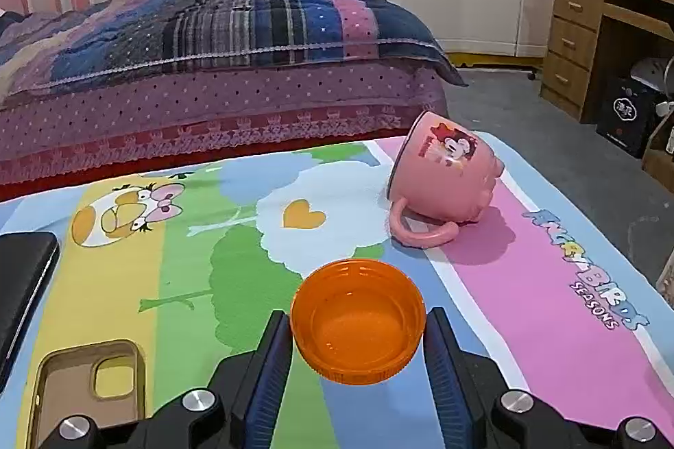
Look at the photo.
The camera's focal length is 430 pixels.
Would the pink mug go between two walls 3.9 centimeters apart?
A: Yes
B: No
B: No

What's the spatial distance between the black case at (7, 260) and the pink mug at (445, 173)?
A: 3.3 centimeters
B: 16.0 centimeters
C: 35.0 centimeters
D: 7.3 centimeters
C: 35.0 centimeters

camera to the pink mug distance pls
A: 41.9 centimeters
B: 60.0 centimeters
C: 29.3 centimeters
C: 29.3 centimeters

